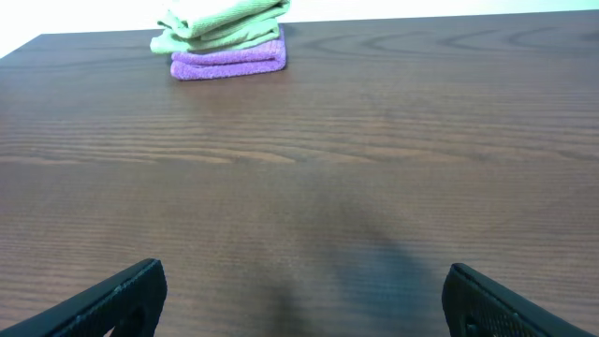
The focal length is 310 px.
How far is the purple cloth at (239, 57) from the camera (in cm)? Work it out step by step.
Real span ≈ 15.4 cm
Edge pixels: (172, 74), (285, 47)
Span in the image = sqrt((285 - 172)^2 + (74 - 47)^2) = 116 px
Depth = focal length * real span / span in the image = 310 * 15.4 / 116 = 41.2 cm
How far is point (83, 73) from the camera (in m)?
0.450
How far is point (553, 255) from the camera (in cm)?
20.6
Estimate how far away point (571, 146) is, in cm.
27.7
